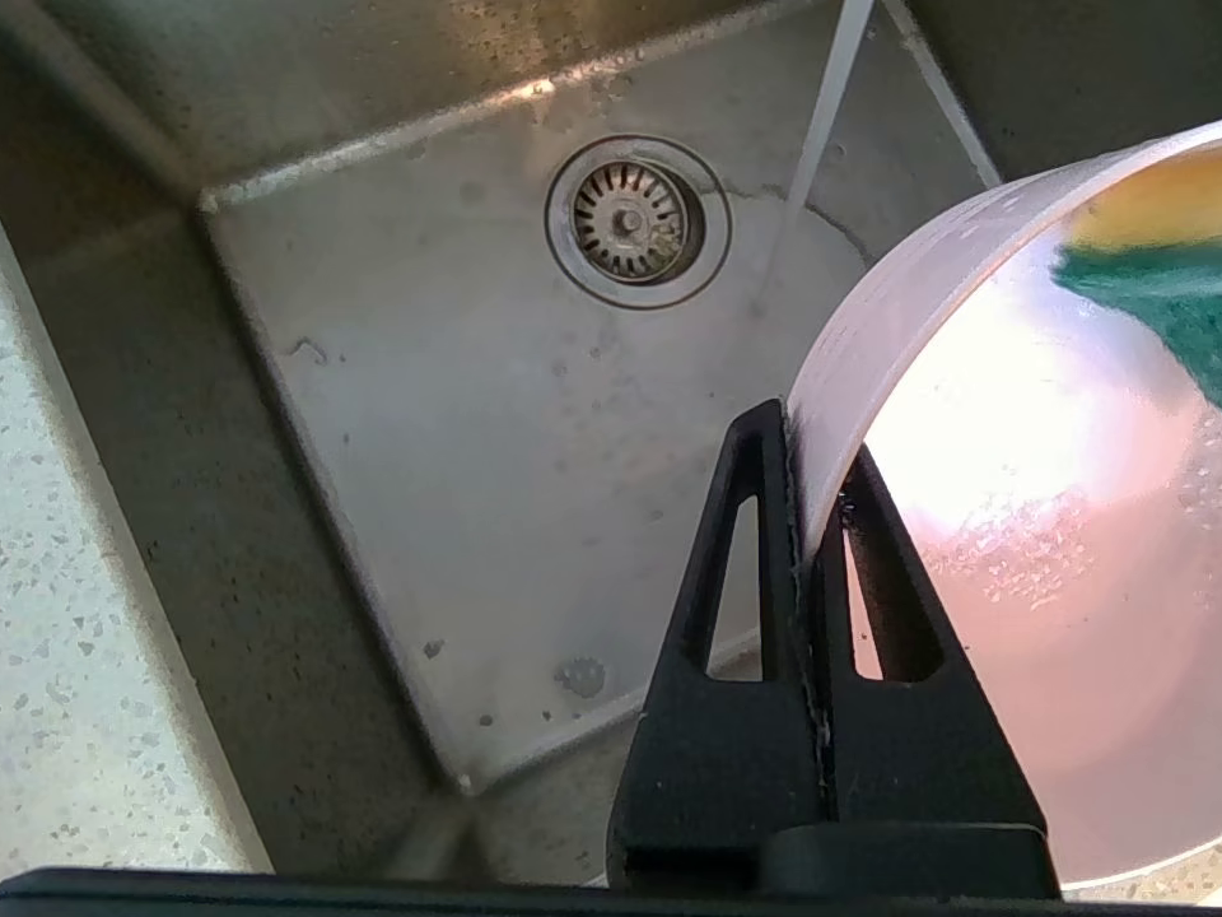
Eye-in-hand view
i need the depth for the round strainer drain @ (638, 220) Measured from the camera, the round strainer drain @ (638, 220) is 52.6 cm away.
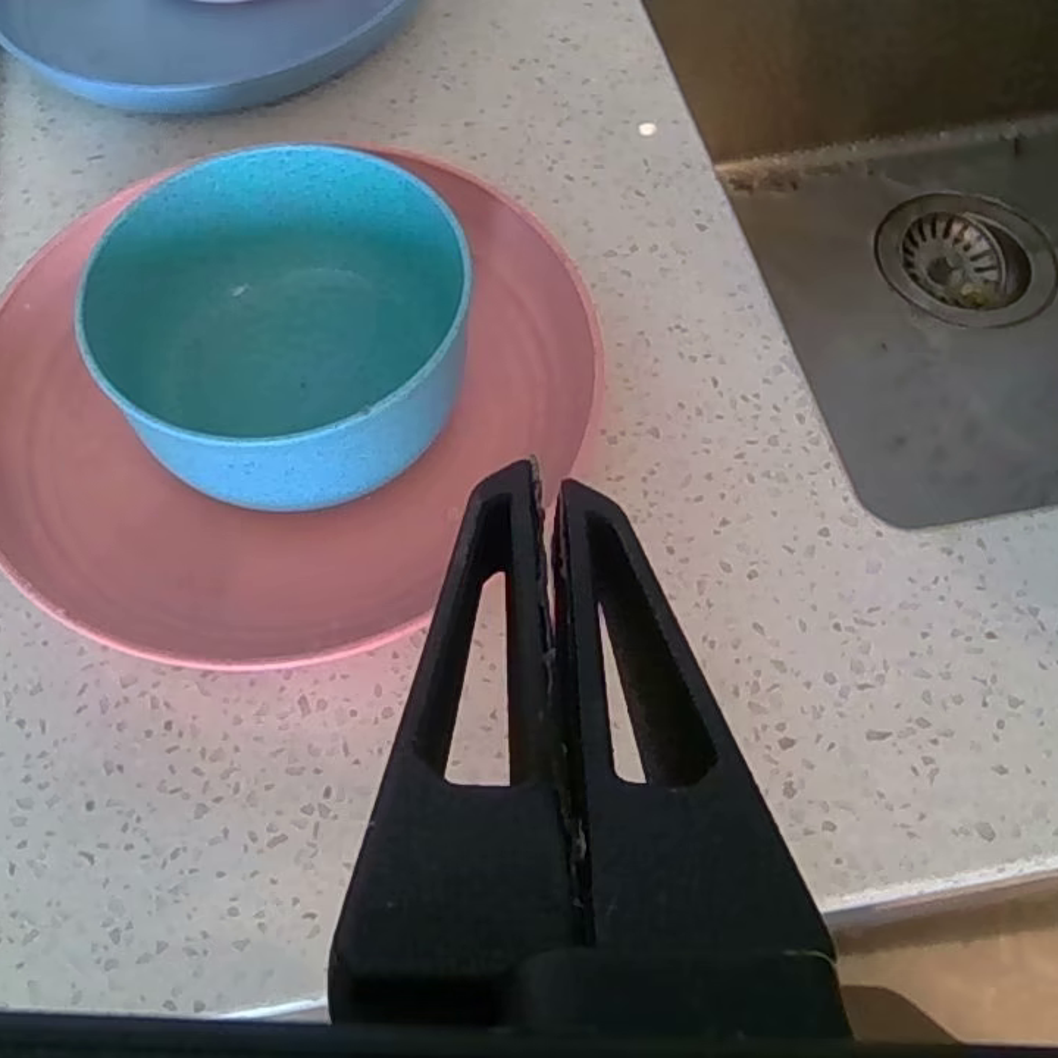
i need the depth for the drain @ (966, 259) Measured from the camera, the drain @ (966, 259) is 55.8 cm away.
